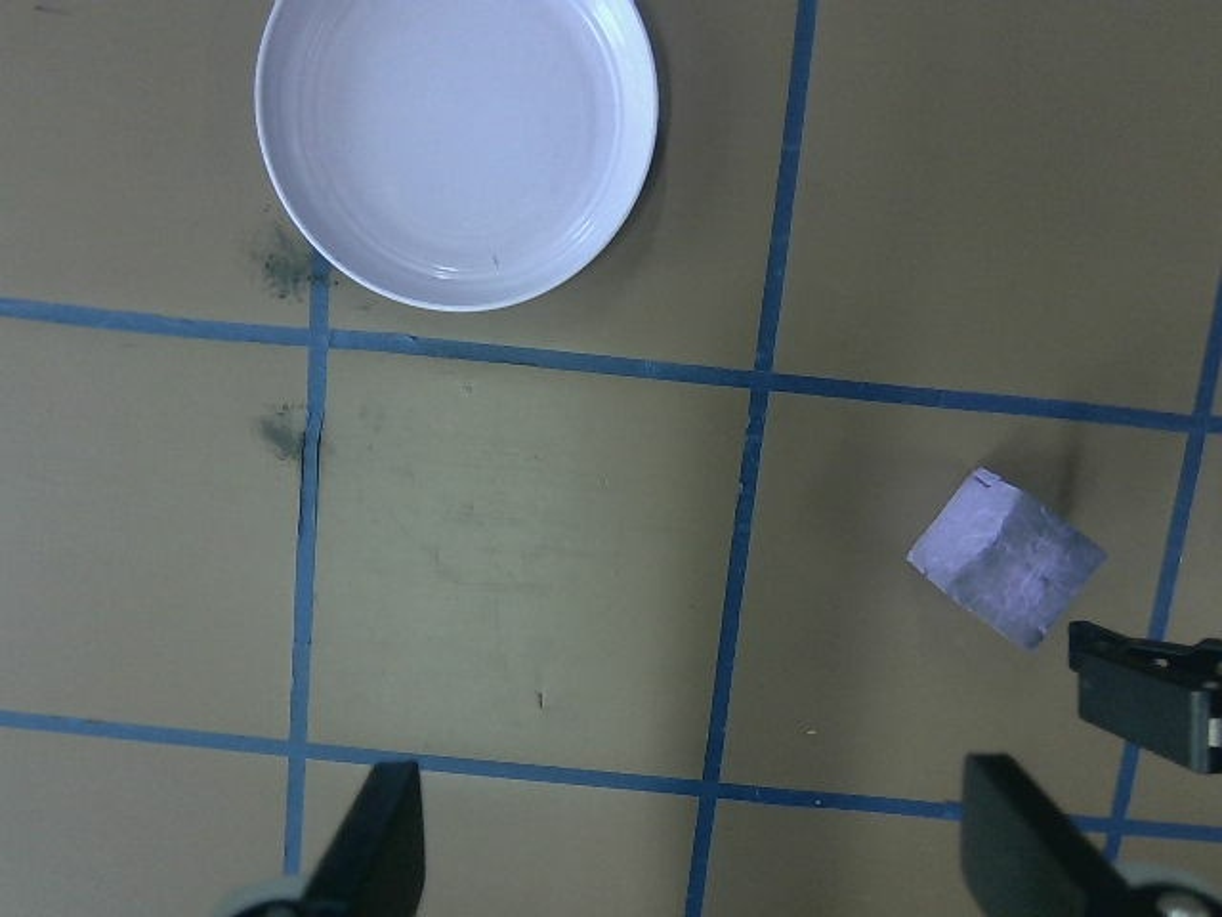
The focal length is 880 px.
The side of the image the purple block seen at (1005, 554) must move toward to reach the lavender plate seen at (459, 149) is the left.
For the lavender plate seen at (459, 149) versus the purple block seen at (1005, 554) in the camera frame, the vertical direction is up.
